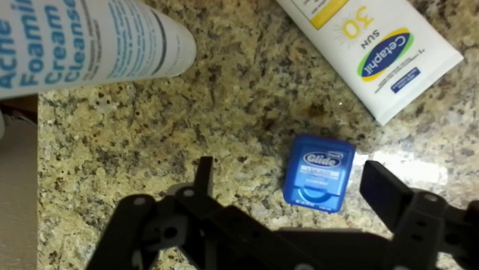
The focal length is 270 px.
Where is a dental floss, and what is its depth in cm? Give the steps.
Location: (320, 174)
Edges: (310, 208), (325, 138)
Apparent span = sqrt((325 - 310)^2 + (208 - 138)^2) = 72 px
Real span ≈ 4.9 cm
Distance from the camera = focal length * real span / apparent span = 270 * 4.9 / 72 = 18.4 cm
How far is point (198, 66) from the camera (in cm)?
20.2
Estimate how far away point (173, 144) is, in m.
0.218
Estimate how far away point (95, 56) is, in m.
0.103
